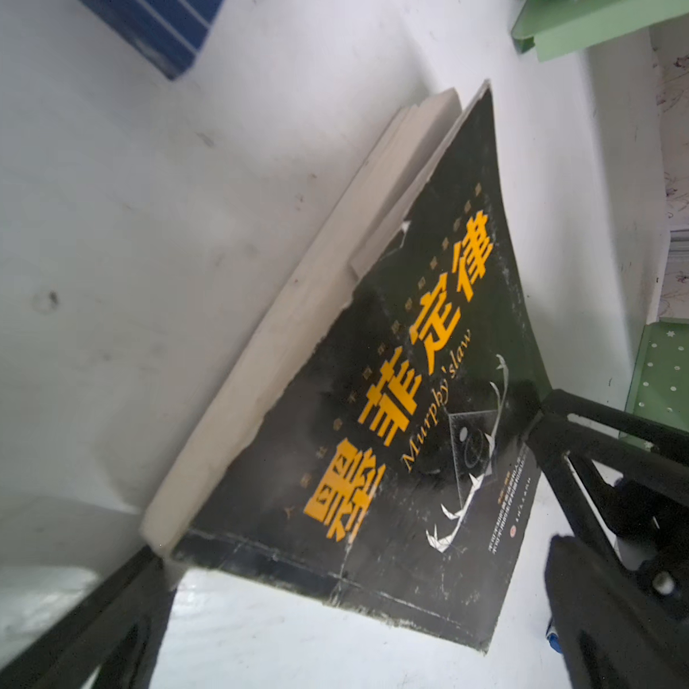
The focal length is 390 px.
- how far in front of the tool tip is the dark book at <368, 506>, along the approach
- Approximately 2.7 cm.
